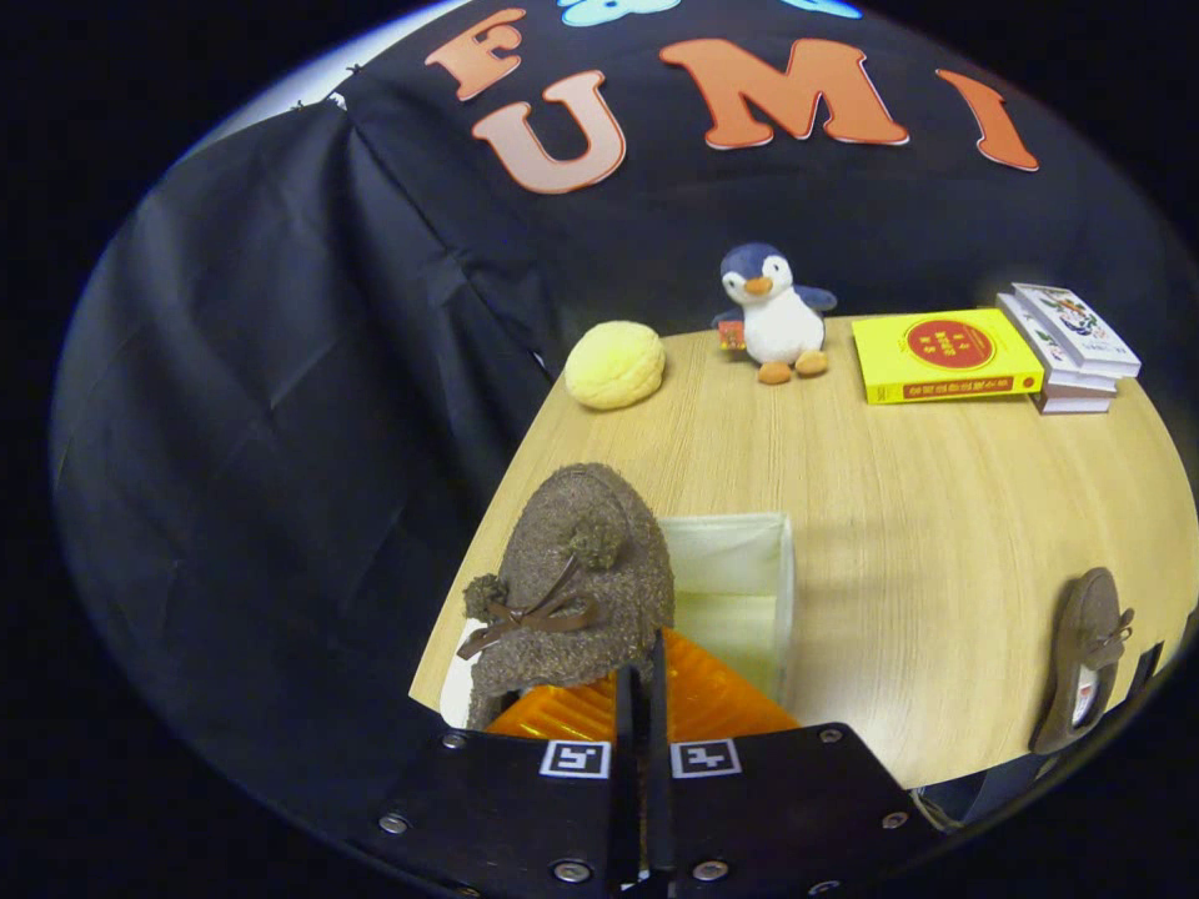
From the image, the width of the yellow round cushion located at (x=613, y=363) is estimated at 6 inches.
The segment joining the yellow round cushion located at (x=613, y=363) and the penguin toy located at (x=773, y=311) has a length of 10 inches.
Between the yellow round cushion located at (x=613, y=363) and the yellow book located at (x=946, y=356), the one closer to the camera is the yellow book.
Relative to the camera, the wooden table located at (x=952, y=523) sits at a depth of 13 inches.
